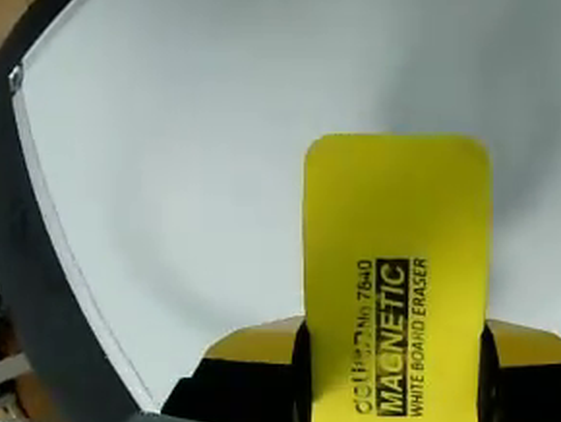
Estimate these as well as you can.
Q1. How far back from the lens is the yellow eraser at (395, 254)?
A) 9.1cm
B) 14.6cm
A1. A)

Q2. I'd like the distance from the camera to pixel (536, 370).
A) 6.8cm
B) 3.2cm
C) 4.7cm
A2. A)

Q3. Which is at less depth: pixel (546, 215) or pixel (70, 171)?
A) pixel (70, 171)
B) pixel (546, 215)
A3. B)

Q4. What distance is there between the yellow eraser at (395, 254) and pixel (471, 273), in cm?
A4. 1.8cm

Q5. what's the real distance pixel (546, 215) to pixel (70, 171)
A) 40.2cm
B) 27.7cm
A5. B)

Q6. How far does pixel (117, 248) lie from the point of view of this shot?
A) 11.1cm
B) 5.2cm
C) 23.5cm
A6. C)

